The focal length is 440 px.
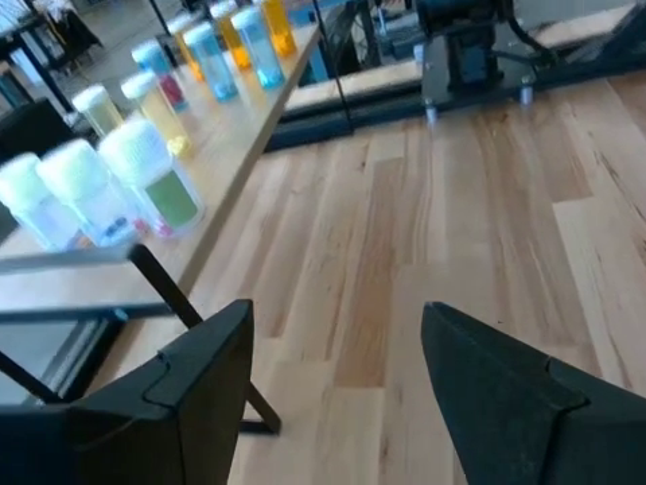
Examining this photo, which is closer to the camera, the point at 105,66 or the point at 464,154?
the point at 464,154

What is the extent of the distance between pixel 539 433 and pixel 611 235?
32.6cm

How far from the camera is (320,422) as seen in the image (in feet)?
0.96

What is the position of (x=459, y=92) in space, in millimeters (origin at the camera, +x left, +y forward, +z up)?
(-161, 522, 178)

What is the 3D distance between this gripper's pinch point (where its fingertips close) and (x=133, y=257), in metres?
0.12

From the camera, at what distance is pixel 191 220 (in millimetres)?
245

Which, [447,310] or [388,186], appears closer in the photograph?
[447,310]

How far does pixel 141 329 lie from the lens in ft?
1.38

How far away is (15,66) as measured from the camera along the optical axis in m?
3.44

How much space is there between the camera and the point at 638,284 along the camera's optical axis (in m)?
0.29

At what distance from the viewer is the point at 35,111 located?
9.013 feet

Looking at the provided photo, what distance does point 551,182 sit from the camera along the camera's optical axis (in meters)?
0.39

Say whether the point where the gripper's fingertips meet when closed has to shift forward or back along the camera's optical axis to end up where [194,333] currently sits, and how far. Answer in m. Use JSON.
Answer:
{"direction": "back", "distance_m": 0.027}

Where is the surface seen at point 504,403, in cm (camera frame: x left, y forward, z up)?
(-3.0, 7.3, -2.7)

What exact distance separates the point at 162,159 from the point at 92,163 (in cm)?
4.5

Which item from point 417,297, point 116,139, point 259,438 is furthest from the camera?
point 417,297

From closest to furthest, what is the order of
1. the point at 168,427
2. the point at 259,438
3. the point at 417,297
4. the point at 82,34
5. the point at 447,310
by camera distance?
the point at 168,427, the point at 447,310, the point at 259,438, the point at 417,297, the point at 82,34

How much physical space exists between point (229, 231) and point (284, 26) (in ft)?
0.74

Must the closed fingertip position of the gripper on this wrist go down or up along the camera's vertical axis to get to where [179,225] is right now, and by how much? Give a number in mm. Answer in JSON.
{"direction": "up", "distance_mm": 29}

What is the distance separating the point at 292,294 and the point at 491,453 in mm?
322

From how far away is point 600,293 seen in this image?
0.30 meters

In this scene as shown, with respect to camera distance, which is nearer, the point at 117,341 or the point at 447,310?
the point at 447,310

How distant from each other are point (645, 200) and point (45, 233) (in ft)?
1.42

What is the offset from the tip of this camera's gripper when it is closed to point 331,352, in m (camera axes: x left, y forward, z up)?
(0.000, 0.223, -0.064)

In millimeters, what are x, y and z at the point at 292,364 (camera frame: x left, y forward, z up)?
(24, 336, -94)

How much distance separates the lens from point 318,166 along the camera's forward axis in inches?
21.36

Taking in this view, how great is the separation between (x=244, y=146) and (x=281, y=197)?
211 millimetres
